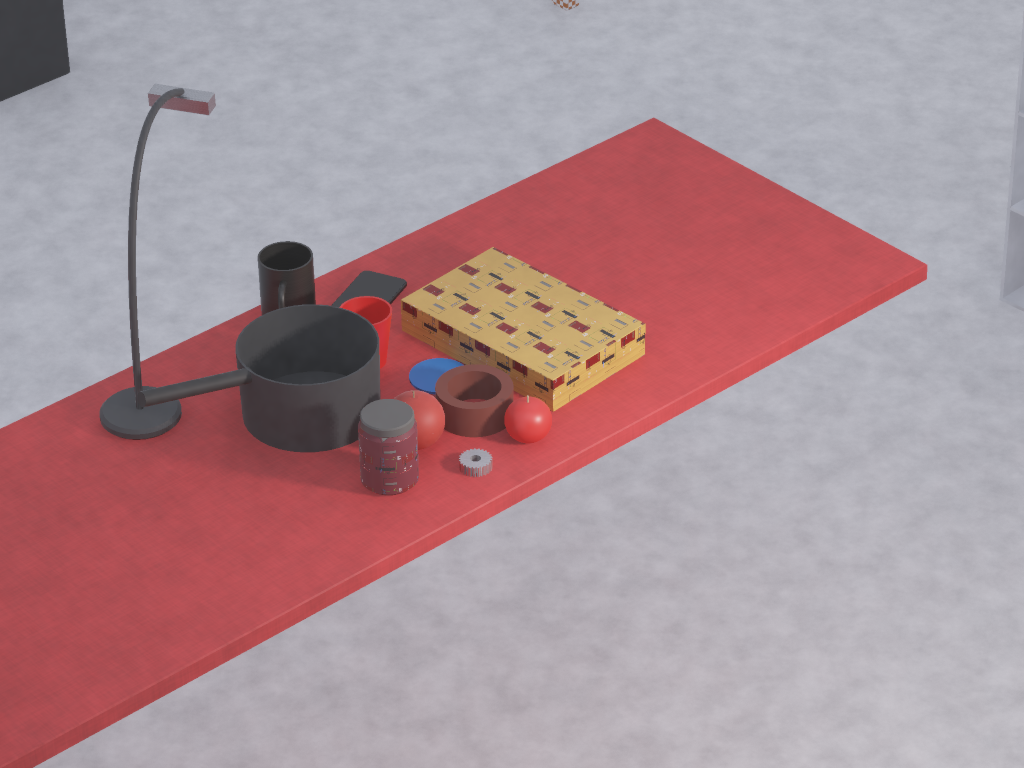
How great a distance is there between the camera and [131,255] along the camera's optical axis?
176.67 inches

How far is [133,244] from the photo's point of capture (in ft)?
14.705

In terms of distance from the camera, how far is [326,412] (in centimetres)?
451.6

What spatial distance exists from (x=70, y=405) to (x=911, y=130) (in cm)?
276.7

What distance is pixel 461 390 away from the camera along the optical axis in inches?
182.55

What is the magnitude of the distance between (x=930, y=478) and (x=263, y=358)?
169.6 cm

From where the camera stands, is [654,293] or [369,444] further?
[654,293]

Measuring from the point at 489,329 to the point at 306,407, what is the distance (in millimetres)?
332

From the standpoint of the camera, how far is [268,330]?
4.643 m

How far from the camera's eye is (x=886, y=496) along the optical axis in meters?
5.888

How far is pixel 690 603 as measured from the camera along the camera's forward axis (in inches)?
222.33

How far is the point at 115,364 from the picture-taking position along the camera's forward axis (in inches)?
246.67

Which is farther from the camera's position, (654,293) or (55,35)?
(55,35)

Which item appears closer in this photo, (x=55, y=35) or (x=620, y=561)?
(x=620, y=561)

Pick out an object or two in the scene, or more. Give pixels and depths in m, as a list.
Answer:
- box [524, 327]: 4.699 m

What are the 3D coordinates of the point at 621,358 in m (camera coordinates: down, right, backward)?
(-0.036, 0.156, -4.694)

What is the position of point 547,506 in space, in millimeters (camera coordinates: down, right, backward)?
(218, 63, -5879)

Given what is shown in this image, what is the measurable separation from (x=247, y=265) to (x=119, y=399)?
1928mm
